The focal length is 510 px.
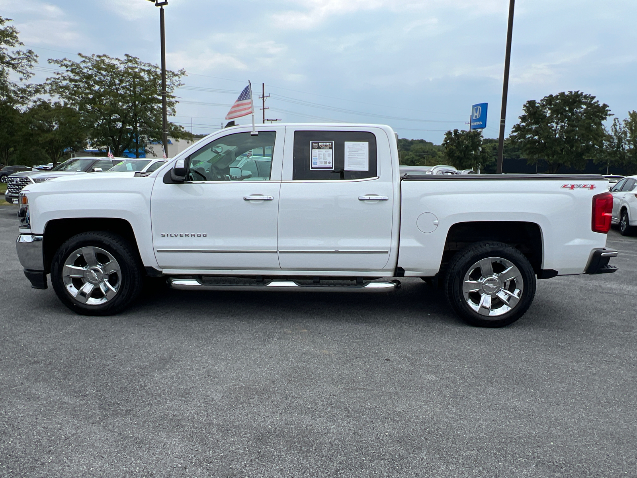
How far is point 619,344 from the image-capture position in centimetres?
447

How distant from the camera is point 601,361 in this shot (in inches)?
161

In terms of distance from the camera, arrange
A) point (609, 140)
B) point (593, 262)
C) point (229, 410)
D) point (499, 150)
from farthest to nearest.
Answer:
point (609, 140)
point (499, 150)
point (593, 262)
point (229, 410)

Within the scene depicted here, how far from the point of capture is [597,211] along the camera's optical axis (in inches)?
183

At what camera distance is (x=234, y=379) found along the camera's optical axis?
11.8ft

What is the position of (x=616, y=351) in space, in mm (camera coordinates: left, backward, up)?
(-2497, -4281, -947)

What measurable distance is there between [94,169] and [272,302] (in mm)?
13351

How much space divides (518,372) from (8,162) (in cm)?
4901

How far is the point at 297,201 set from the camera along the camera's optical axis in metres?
4.77

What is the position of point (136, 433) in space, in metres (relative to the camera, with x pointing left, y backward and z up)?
(1.03, -2.88, -1.10)

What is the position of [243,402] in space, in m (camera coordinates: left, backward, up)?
(0.48, -3.26, -1.05)

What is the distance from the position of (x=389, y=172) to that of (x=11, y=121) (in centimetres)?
3347

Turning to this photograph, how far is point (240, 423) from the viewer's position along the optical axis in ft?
9.86

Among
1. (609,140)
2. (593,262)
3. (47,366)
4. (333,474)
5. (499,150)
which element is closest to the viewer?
(333,474)

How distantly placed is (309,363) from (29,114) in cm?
3442

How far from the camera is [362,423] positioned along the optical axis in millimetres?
3029

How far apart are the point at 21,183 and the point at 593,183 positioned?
15.6 meters

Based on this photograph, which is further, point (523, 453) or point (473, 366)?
point (473, 366)

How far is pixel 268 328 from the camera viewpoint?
4.75 metres

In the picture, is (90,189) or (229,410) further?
(90,189)

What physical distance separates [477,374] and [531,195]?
1844 mm

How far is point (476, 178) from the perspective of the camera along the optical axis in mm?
4742
